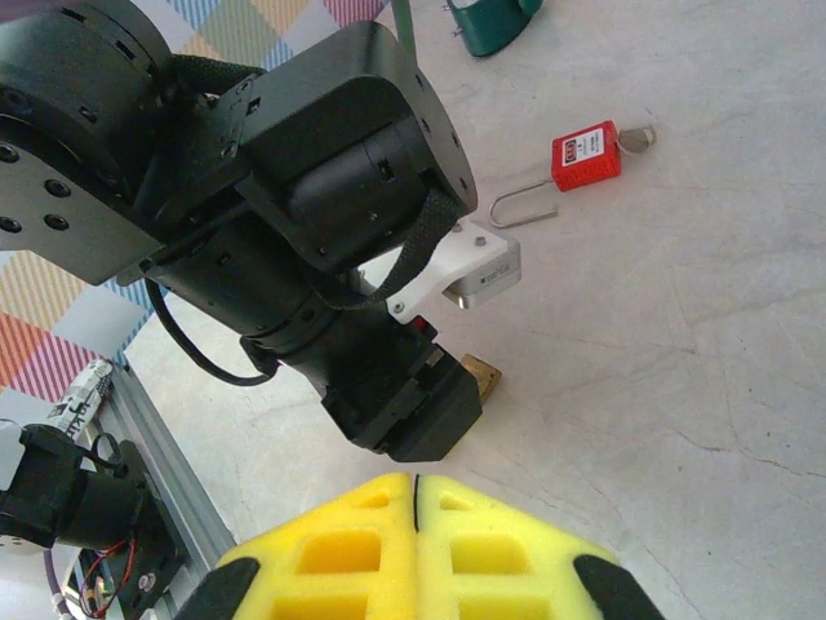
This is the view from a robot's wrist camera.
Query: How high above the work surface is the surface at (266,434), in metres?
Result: 0.000 m.
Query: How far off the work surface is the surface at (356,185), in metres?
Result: 0.205 m.
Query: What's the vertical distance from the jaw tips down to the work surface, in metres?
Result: 0.205 m.
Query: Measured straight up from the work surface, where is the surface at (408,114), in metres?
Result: 0.213 m.
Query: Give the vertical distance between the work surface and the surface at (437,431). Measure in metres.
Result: 0.067 m.
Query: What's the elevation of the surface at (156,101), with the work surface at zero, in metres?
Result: 0.252 m.
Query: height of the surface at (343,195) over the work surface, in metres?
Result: 0.205 m.
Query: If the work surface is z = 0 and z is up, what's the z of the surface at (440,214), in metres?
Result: 0.184 m.
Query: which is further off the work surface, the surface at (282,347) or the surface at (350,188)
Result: The surface at (350,188).
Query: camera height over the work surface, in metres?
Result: 0.287 m.
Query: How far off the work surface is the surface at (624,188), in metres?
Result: 0.000 m.
